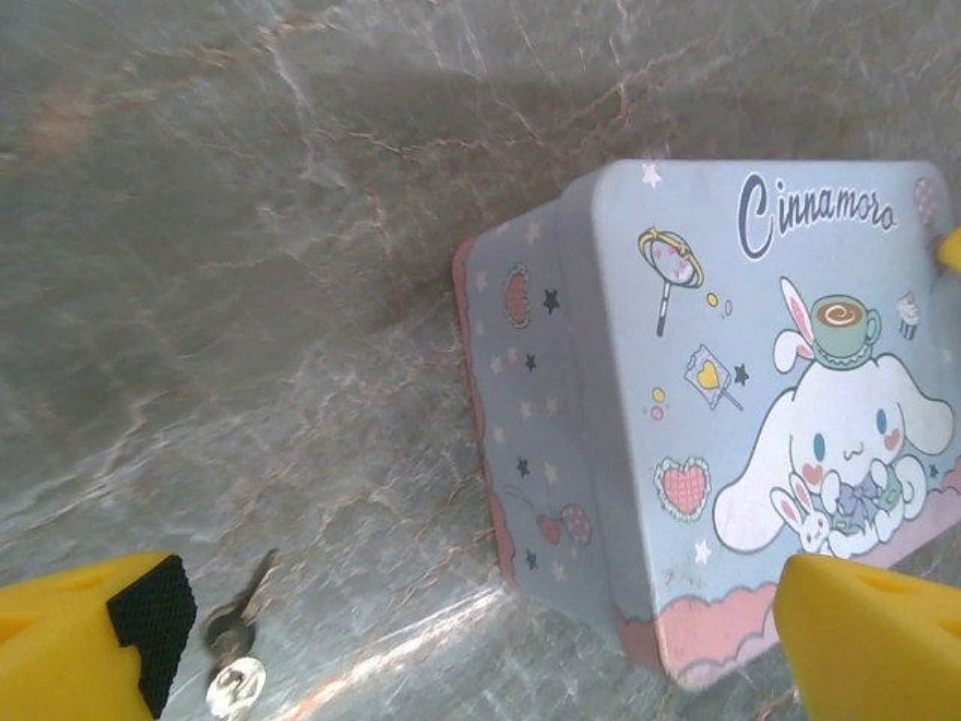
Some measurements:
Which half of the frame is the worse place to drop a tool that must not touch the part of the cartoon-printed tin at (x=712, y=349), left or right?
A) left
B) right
B
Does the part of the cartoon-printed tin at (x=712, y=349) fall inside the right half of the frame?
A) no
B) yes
B
